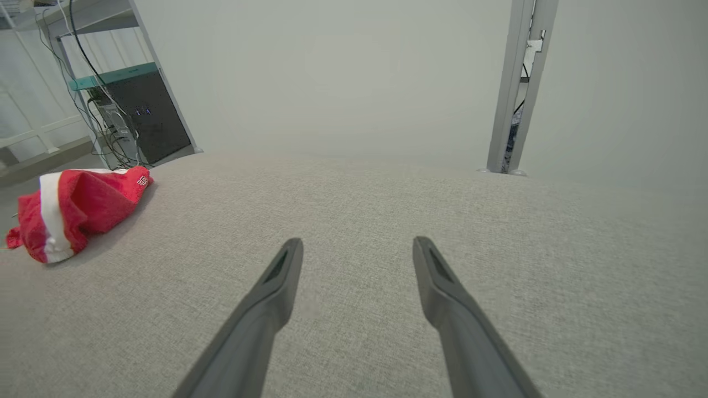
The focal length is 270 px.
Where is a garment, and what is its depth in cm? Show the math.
Location: (84, 199)
Edge pixels: (52, 173), (95, 233)
Apparent size = sqrt((95 - 52)**2 + (233 - 173)**2) = 74 px
Real size ~ 7.7 cm
Depth = focal length * real size / apparent size = 270 * 7.7 / 74 = 28.1 cm
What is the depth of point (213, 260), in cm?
24.6
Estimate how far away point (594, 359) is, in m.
0.14
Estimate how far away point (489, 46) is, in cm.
46.9
